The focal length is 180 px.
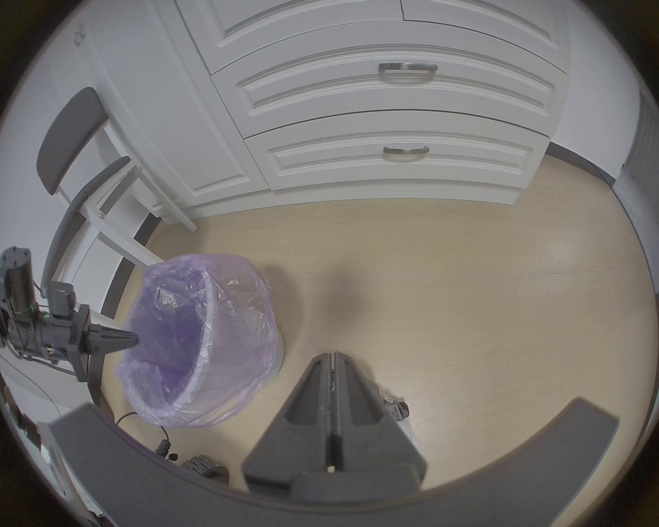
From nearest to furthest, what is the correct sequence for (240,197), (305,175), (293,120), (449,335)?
(449,335) → (293,120) → (305,175) → (240,197)

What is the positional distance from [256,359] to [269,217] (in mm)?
498

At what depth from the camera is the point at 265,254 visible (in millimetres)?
511

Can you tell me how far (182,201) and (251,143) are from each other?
496mm

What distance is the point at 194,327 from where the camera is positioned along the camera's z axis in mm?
279

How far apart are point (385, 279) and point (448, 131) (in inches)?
14.60

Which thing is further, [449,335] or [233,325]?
[449,335]

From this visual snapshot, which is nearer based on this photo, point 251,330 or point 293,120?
point 251,330

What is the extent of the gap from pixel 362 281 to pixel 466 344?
0.26m

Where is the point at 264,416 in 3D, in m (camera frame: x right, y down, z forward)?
(-0.137, 0.324, 0.295)

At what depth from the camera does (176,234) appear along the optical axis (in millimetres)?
731

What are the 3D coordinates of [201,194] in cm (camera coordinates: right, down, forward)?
(-49.2, -26.8, 57.0)

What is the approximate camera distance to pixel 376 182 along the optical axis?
47.1cm

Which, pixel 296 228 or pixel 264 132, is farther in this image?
pixel 296 228

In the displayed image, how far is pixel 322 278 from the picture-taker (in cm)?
43.2

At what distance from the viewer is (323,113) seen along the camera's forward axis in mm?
315

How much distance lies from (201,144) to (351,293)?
23.26 inches

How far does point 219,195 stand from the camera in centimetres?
57.2

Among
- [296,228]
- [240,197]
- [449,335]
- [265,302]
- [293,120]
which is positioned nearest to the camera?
[265,302]

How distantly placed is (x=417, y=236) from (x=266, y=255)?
1.387 ft

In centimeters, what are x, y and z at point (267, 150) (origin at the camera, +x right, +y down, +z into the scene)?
(-16.2, -30.2, 40.9)

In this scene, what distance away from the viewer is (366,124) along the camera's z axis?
326 millimetres

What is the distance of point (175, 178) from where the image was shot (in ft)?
1.63
